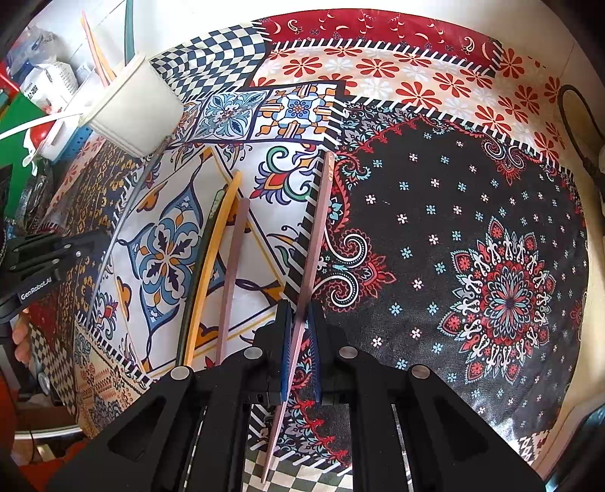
How far does the surface at 298,80 lie from the point of view of this shot in centimeters? Round it.
Answer:
18 cm
Pick the farther one: the surface at 463,240 or the surface at 409,115.
Answer:
the surface at 409,115
Compute the depth of the surface at 185,294 in camera coordinates. (in centimeters) Round it.
Answer:
15 cm
Tell me which of the surface at 166,70 and the surface at 455,303 is more distant from the lens.
Answer:
the surface at 166,70
Where along the depth axis is the surface at 337,381, counting from the camera in centimeters? Round it.
Answer:
7 cm
What is the direct line distance between the surface at 409,115 and the surface at 298,80 in centimeters? Round it.
Answer:
11 cm
how far the surface at 166,70 from the surface at 455,303
(in centimeters) Round it.
Answer:
45 cm
